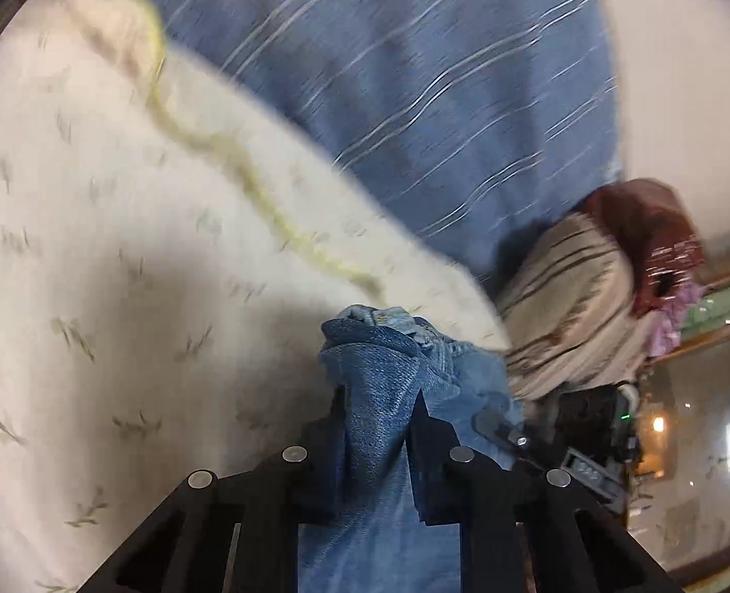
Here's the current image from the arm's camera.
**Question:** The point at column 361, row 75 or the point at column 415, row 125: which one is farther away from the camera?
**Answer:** the point at column 415, row 125

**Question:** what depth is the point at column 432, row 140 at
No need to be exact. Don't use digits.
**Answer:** two hundred ninety-four millimetres

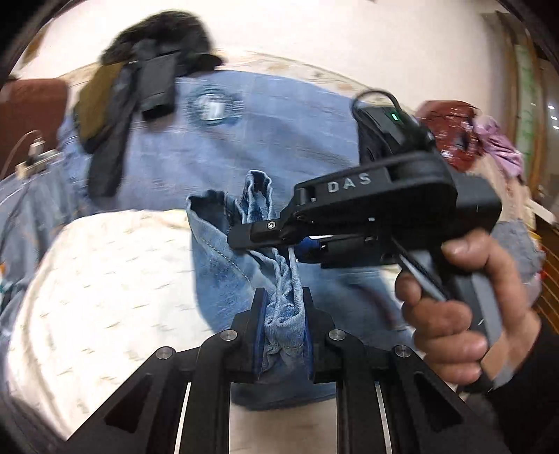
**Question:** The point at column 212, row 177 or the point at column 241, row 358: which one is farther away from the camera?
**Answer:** the point at column 212, row 177

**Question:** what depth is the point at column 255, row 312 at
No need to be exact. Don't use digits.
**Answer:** ninety-six millimetres

